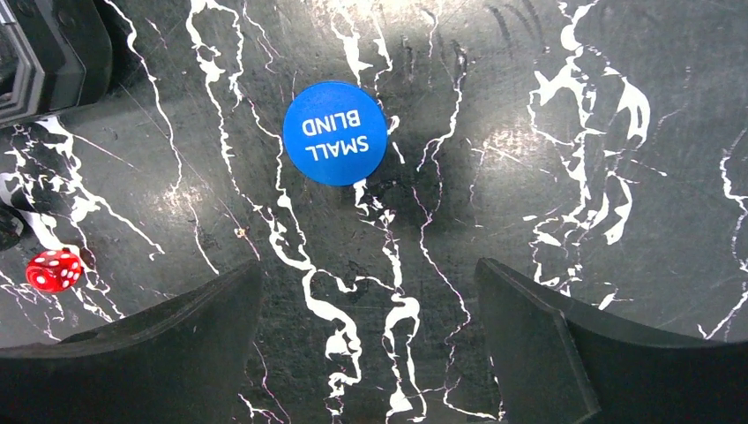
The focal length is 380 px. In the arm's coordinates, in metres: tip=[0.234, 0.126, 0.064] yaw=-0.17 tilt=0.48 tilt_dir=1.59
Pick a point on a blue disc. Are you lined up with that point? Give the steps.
Blue disc: at (336, 123)
Going straight down, the gripper lands at: (367, 210)
Gap right in the picture ≈ -0.014 m
Gap up in the picture ≈ 0.044 m
Picture right, in the arm's axes = (cos(yaw), sin(yaw)) = (cos(-0.17), sin(-0.17)) = (0.986, -0.169)
Picture up, in the arm's axes = (-sin(yaw), cos(yaw)) = (0.169, 0.986)
Move = gap right × picture right + gap up × picture up = -0.014 × (0.986, -0.169) + 0.044 × (0.169, 0.986) = (-0.006, 0.046) m
Target = tip + move = (0.234, 0.126) + (-0.006, 0.046) = (0.228, 0.172) m
Distance to move = √((-0.006)² + 0.046²) = 0.046 m
Lined up (within 0.02 m)? 0.046 ≥ 0.02, so no
